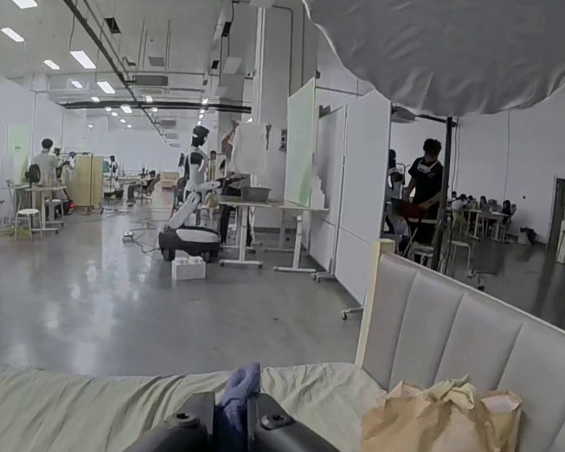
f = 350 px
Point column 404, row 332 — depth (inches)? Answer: The camera is 32.0 in from point column 404, row 332.
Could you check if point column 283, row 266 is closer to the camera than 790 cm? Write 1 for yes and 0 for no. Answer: 1
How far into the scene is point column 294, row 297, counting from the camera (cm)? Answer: The depth is 303.8 cm.
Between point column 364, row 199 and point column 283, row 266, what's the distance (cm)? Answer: Looks like 149.4 cm.
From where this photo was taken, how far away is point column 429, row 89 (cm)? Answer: 91.5 cm.
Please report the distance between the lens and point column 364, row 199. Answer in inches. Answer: Around 113.2 in.
